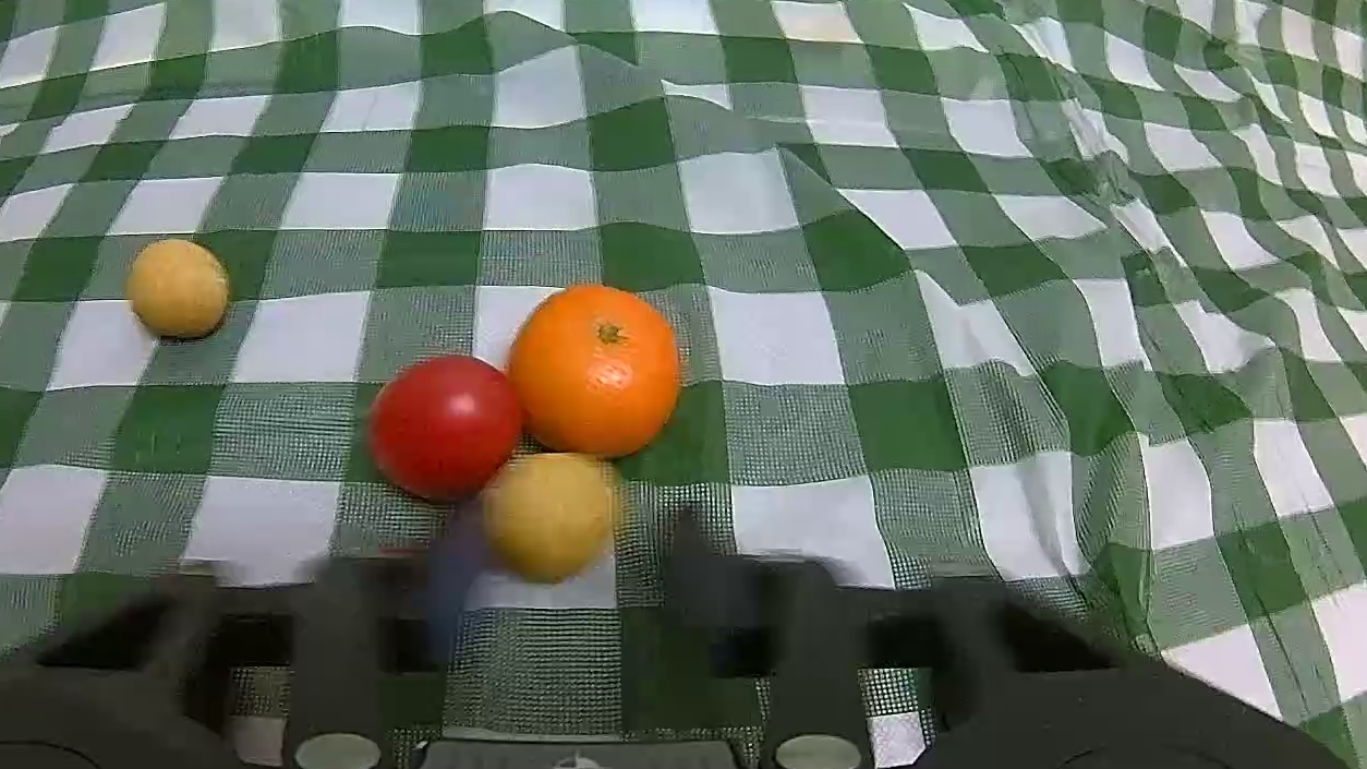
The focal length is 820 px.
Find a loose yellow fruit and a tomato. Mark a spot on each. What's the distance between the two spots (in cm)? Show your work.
Loose yellow fruit: pixel (179, 289), depth ≈ 19.2 cm
Tomato: pixel (445, 428), depth ≈ 15.9 cm
Offset across the image ≈ 8.2 cm
Depth offset = 19.2 - 15.9 = 3.3 cm
Total distance = √(offset across the image² + depth offset²) = √(8.2² + 3.3²) = 8.8 cm
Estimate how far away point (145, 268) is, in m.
0.193
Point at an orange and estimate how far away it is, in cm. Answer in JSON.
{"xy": [595, 369], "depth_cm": 16.6}
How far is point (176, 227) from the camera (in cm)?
23.1
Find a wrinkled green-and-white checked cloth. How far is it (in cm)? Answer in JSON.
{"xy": [587, 32], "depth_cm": 30.6}
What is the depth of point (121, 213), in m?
0.236
